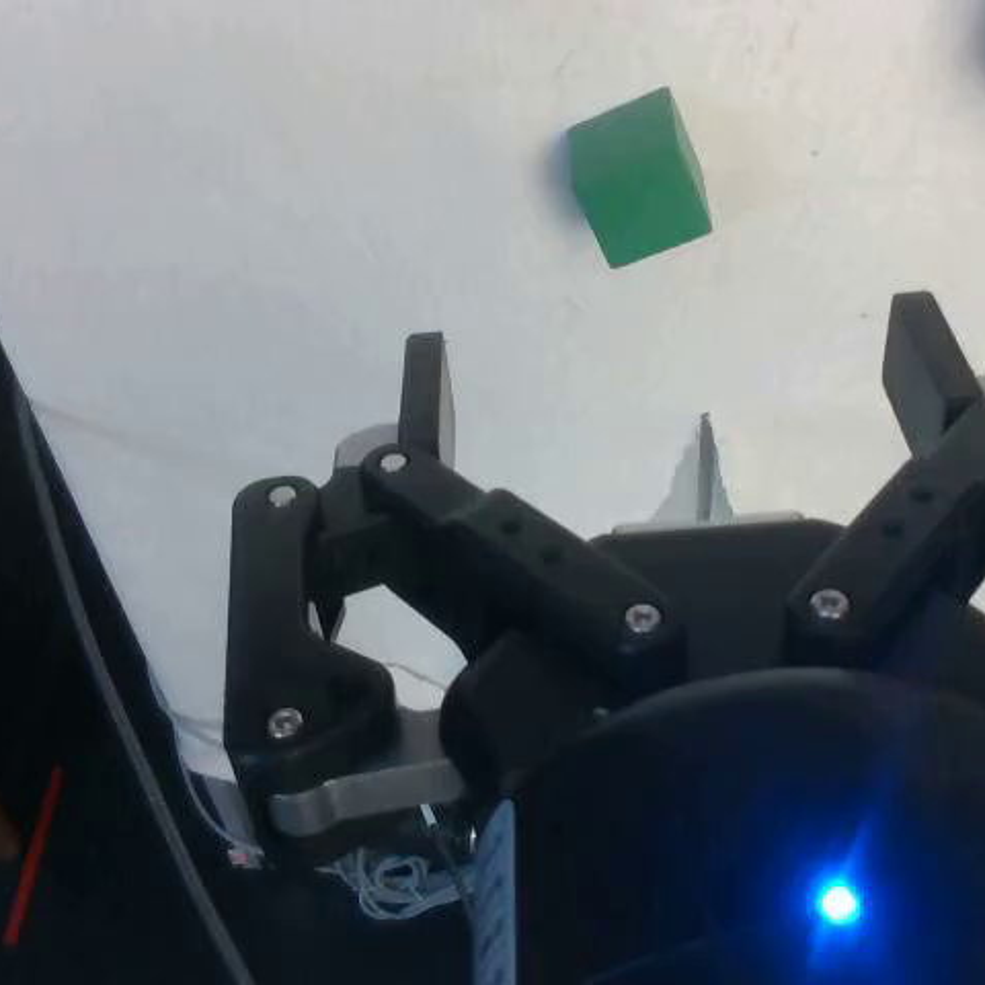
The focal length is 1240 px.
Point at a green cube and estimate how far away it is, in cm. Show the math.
Position in the image: (637, 175)
Opposite edges: (611, 112), (664, 250)
Apparent span = sqrt((664 - 611)**2 + (250 - 112)**2) = 148 px
Real span ~ 6.7 cm
Distance from the camera = focal length * real span / apparent span = 1240 * 6.7 / 148 = 56.1 cm
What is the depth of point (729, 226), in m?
0.62
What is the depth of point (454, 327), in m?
0.66
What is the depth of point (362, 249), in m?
0.63
